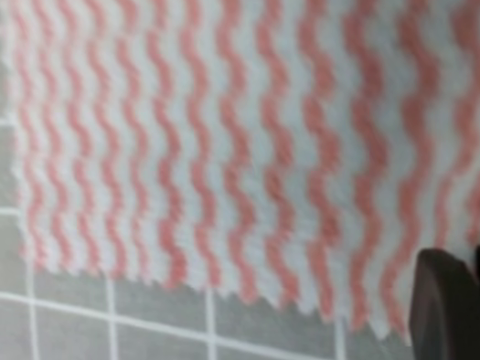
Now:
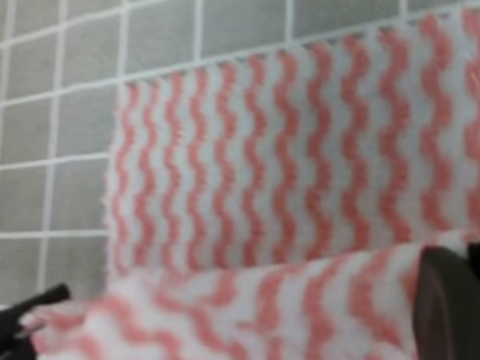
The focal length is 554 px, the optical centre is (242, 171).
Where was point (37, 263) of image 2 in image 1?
out of view
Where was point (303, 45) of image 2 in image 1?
out of view
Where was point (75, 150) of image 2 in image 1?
out of view
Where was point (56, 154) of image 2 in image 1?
out of view
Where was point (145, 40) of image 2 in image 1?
out of view
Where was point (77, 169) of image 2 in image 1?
out of view
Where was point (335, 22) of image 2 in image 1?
out of view
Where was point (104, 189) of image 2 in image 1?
out of view
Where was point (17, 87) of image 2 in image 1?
out of view
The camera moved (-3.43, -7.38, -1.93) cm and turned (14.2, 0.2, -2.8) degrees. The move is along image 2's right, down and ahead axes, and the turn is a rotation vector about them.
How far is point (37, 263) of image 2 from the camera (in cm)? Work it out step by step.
In image 1: out of view, so can't triangulate
Depth by eye ≈ 29.4 cm
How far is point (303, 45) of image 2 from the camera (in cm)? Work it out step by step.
In image 1: out of view, so can't triangulate
Depth by eye ≈ 22.9 cm
